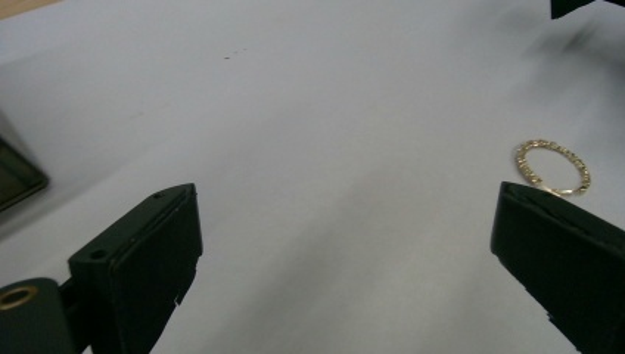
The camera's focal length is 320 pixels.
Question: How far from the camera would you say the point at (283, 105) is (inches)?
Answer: Looks like 8.9 inches.

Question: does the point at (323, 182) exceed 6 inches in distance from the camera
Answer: Yes

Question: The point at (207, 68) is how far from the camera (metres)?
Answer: I'd estimate 0.245 metres.

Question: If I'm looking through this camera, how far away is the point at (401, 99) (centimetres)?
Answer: I'd say 23.4 centimetres.

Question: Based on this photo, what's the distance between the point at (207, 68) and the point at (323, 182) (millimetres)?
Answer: Somewhere around 134 millimetres.

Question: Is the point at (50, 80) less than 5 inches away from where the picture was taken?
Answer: No

